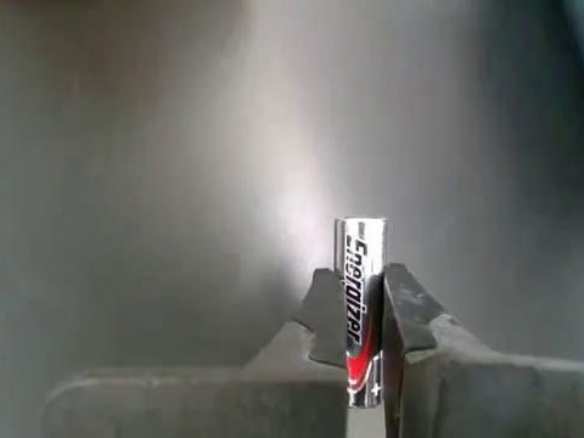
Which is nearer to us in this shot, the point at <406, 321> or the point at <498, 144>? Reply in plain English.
The nearer one is the point at <406, 321>.
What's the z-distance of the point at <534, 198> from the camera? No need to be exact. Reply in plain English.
Estimated at 20 centimetres.
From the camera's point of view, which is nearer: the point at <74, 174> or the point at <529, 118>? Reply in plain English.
The nearer one is the point at <74, 174>.
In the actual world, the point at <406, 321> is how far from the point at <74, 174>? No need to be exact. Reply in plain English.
About 15 centimetres, straight-line.
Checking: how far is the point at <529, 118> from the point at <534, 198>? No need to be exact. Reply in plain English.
About 4 centimetres apart.
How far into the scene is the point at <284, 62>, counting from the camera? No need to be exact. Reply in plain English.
That's 19 centimetres.
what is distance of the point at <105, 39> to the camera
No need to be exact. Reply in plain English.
I'd estimate 18 centimetres.
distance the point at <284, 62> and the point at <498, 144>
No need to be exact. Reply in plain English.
Straight line: 12 centimetres.
